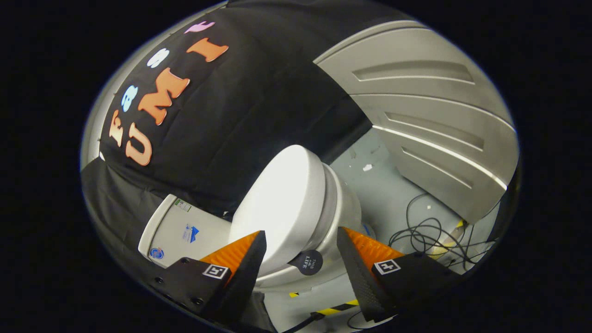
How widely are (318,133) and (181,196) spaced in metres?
1.341

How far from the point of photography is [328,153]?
47.35 inches

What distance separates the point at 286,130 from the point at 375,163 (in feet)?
2.122

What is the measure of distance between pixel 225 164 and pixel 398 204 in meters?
1.122

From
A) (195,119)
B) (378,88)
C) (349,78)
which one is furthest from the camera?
(195,119)

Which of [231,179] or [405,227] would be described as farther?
[231,179]

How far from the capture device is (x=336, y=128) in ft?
3.619

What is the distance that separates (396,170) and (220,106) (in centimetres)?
113.5

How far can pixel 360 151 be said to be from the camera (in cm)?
100.6

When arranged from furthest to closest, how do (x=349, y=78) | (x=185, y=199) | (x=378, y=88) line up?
(x=185, y=199) → (x=349, y=78) → (x=378, y=88)

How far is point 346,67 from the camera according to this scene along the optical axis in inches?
8.01

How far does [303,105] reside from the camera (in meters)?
0.940

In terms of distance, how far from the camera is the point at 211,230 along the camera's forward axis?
0.467 m

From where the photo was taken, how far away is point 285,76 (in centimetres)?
79.0

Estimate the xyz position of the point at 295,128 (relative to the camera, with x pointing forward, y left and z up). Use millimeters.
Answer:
(1023, 35, 328)

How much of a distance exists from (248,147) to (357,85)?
35.58 inches

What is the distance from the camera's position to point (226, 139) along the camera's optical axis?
916 mm

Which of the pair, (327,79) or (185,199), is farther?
(185,199)

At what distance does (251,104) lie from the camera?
84.2 centimetres

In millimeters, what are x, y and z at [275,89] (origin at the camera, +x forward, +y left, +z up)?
(831, 159, 596)

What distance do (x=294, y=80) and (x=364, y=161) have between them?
0.772 meters

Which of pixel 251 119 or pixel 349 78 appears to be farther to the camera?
pixel 251 119

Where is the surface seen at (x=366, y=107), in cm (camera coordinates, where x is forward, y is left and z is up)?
(31.1, -16.2, 17.3)
